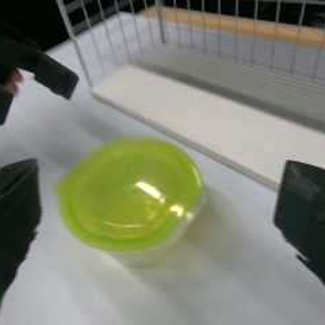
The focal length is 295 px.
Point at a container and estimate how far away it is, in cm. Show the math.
Location: (133, 194)
Edge pixels: (87, 243), (181, 149)
Size in pixels = sqrt((181 - 87)^2 + (243 - 149)^2) = 133 px
Actual size ≈ 9.9 cm
Distance = focal length * actual size / size in pixels = 295 * 9.9 / 133 = 22.0 cm
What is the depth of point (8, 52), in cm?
24.5
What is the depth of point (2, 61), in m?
0.246
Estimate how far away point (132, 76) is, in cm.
42.8
